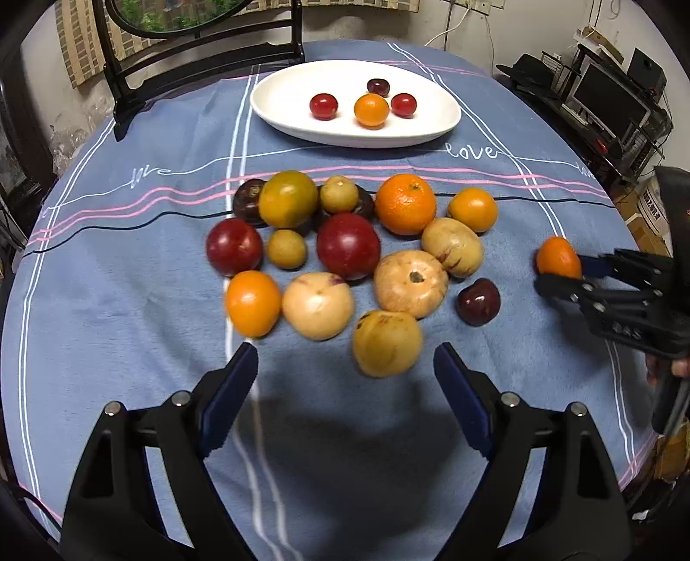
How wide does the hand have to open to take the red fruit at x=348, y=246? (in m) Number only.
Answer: 0.038
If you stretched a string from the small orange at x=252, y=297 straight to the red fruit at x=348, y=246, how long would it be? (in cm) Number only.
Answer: 6.1
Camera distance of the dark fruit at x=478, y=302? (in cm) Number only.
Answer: 15.3
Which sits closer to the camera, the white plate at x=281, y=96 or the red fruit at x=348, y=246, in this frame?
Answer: red fruit
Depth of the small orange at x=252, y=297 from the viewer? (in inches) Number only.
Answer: 5.5
